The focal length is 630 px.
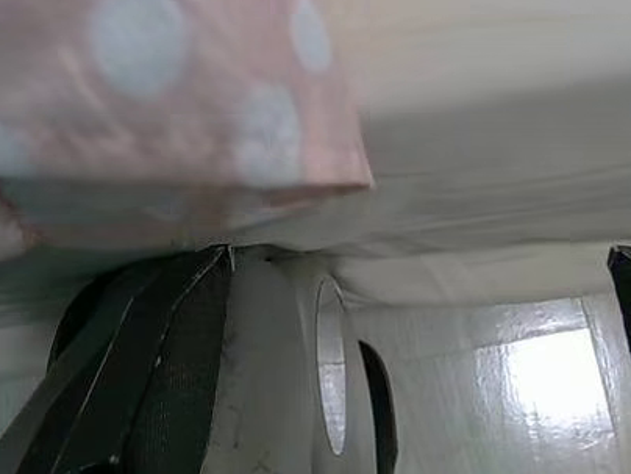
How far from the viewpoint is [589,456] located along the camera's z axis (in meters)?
0.586

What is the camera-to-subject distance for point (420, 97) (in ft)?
0.418

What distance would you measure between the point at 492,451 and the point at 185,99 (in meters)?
0.584

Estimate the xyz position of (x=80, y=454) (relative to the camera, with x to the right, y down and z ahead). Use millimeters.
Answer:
(-24, 22, 70)

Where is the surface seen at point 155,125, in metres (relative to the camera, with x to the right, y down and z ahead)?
(-0.021, -0.015, 0.084)

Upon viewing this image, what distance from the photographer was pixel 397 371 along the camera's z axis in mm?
607

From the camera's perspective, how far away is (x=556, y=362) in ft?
1.968

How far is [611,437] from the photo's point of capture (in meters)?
0.586

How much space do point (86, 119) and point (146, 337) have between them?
28 mm

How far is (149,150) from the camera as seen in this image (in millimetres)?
86

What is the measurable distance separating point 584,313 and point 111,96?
60.4cm

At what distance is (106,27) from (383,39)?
0.213 ft

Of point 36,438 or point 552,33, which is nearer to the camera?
point 36,438

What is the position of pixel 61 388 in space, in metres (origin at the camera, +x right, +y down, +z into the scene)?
(-0.029, 0.017, 0.077)

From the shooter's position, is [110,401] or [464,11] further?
[464,11]

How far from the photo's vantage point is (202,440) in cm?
9.5

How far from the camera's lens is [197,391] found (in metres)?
0.094

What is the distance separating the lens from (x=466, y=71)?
12.6cm

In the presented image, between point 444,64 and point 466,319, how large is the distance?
511mm

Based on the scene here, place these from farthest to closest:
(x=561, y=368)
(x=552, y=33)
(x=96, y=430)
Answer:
(x=561, y=368) > (x=552, y=33) > (x=96, y=430)

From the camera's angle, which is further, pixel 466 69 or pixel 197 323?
pixel 466 69

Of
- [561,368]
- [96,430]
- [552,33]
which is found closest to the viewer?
[96,430]
